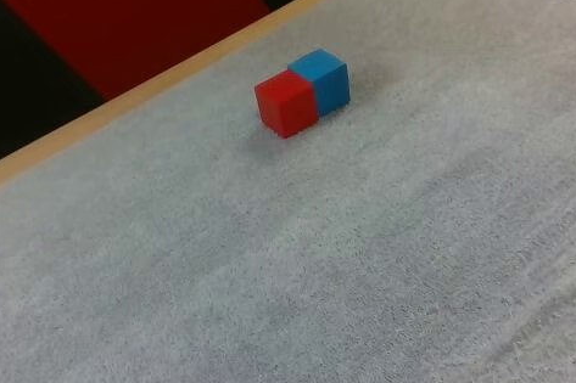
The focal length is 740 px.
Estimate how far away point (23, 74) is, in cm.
101.4
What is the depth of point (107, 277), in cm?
57.4
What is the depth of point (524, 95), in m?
0.663
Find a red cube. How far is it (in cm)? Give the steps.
Location: (285, 96)
Endpoints: (274, 76), (301, 131)
Apparent size = √((301 − 274)² + (131 − 76)²) = 61 px
Physical size ≈ 5.4 cm
Depth = focal length × physical size / apparent size = 740 × 5.4 / 61 = 65.5 cm
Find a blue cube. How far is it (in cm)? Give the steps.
Location: (318, 67)
Endpoints: (309, 53), (343, 105)
Apparent size = √((343 − 309)² + (105 − 53)²) = 62 px
Physical size ≈ 5.7 cm
Depth = focal length × physical size / apparent size = 740 × 5.7 / 62 = 68.0 cm
